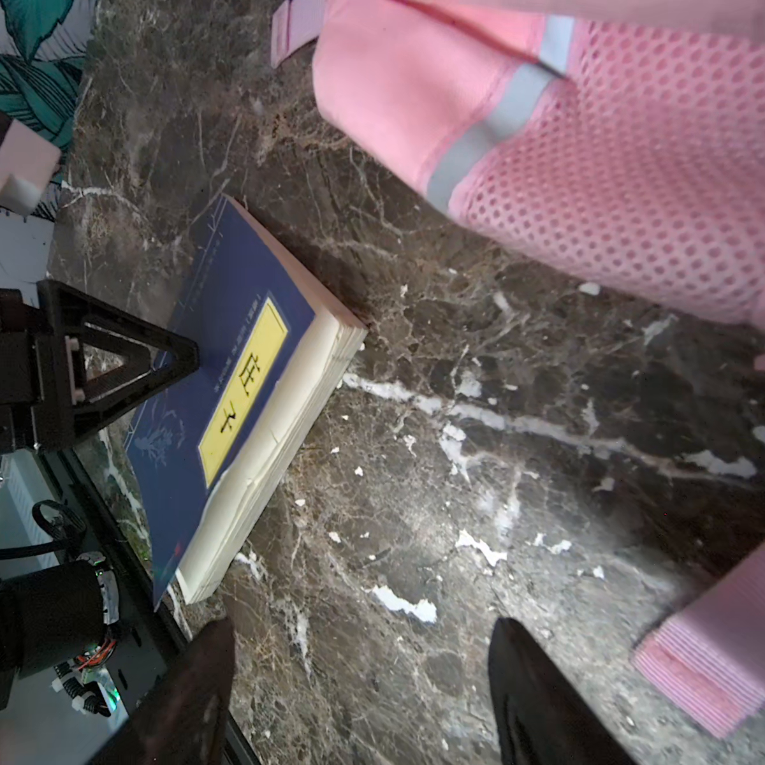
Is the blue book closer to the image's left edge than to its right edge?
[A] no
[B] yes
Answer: B
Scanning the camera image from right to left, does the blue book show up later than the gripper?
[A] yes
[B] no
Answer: A
